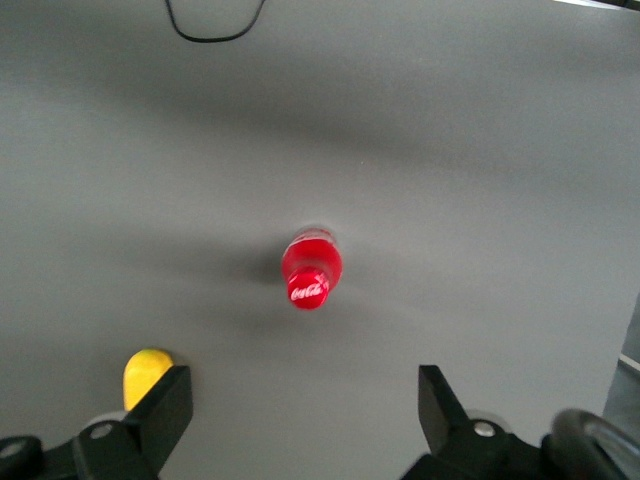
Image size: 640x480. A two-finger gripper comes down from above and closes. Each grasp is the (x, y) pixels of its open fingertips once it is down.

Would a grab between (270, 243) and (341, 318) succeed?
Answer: Yes

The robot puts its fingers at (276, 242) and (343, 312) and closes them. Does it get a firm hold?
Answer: Yes

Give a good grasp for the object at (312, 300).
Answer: [[276, 264], [343, 272]]

